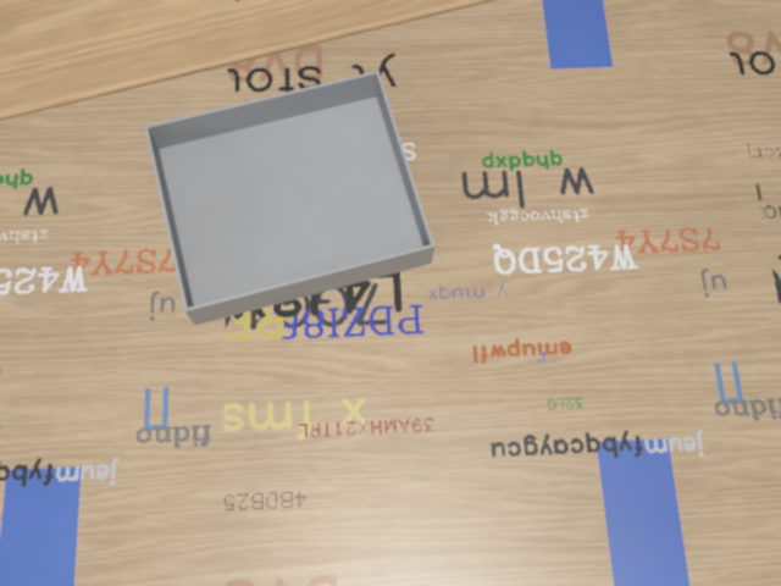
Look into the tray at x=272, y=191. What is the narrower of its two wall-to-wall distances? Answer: 101 mm
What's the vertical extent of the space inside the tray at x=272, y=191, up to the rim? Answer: 24 mm
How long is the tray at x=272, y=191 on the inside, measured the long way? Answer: 124 mm
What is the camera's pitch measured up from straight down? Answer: 18 deg
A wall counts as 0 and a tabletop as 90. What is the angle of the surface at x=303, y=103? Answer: 0 deg
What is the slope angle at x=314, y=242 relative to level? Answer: 0 deg
